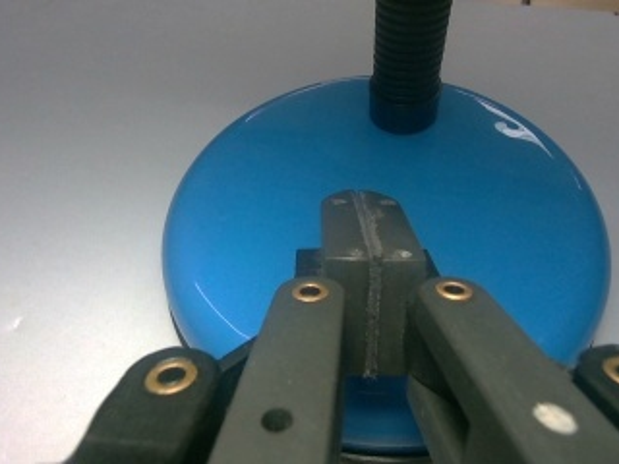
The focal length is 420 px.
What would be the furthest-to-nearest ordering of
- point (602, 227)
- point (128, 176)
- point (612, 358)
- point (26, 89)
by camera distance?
point (26, 89), point (128, 176), point (602, 227), point (612, 358)

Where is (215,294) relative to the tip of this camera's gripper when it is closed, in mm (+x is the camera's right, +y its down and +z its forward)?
(-38, 10, 2)

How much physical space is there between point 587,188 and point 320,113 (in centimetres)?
9.3

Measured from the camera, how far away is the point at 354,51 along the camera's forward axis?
0.742 feet

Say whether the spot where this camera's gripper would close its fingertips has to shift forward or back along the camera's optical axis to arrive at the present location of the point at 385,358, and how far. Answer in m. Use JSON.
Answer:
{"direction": "back", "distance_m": 0.032}

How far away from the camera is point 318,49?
9.07 inches

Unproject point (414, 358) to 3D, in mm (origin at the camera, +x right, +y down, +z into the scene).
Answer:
(19, 23, 76)

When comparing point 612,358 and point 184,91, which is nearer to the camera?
point 612,358

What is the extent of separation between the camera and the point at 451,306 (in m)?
0.068

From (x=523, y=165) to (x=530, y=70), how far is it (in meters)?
0.100

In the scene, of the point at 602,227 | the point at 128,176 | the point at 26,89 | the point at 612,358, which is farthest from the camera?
the point at 26,89

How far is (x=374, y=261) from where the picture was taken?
7.8cm

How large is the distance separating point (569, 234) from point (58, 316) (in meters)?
0.163

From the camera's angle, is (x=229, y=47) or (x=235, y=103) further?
(x=229, y=47)

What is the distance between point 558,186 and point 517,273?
37 millimetres

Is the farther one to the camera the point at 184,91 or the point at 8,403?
the point at 184,91

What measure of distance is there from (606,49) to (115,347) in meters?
0.264

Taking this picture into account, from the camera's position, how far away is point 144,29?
0.259 m

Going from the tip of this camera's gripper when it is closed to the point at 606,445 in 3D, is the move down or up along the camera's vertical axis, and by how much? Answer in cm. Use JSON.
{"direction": "down", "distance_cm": 1.6}

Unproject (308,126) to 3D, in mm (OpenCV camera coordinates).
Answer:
(0, -38, 150)

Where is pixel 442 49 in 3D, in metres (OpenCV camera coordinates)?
(0.042, -0.058, 0.130)

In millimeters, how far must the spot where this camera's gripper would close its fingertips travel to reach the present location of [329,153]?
44

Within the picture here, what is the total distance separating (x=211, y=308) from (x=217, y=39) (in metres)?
0.189

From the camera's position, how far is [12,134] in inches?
8.06

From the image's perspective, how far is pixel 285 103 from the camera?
159 millimetres

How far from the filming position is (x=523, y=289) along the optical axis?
0.356ft

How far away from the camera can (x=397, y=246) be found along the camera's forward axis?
82 millimetres
